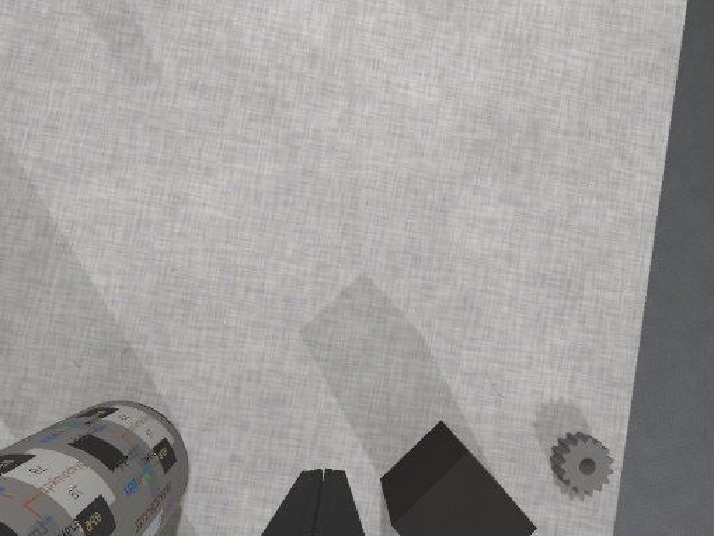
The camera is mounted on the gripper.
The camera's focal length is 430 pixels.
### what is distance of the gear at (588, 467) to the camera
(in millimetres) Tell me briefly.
Relative to the camera, the gear at (588, 467) sits at a depth of 213 millimetres.

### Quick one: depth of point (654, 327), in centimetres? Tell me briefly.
From the viewpoint of this photo, point (654, 327) is 112.6 centimetres away.

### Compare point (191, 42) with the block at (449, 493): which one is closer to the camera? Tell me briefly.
For point (191, 42) versus the block at (449, 493), closer to the camera is the block at (449, 493).

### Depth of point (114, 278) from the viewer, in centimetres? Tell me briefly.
Point (114, 278) sits 21.0 centimetres from the camera.

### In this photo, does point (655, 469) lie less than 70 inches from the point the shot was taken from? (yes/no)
yes

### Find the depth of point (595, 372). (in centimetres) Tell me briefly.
Point (595, 372) has a depth from the camera of 22.2 centimetres.

